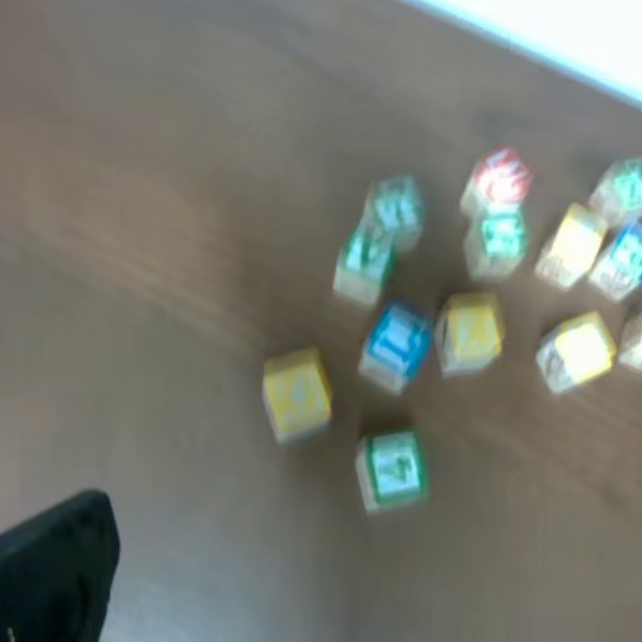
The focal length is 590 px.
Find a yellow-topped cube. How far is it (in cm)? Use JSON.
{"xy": [577, 349], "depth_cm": 36.6}
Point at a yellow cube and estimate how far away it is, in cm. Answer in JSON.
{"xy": [295, 386], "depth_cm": 31.9}
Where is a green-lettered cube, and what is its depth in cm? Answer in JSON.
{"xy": [387, 462], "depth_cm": 31.4}
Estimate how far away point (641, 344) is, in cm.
38.1
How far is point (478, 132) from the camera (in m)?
0.458
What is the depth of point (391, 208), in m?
0.376
